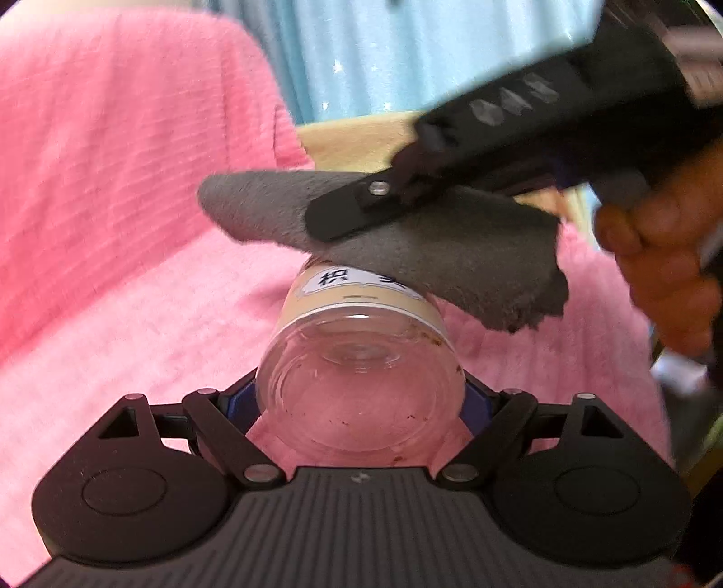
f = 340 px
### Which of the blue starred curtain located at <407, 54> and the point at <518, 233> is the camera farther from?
the blue starred curtain located at <407, 54>

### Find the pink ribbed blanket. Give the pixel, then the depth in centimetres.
<113, 204>, 30.2 cm

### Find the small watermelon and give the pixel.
not found

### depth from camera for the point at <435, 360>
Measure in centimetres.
around 10.9 cm

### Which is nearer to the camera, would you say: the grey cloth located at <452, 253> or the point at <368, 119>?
the grey cloth located at <452, 253>

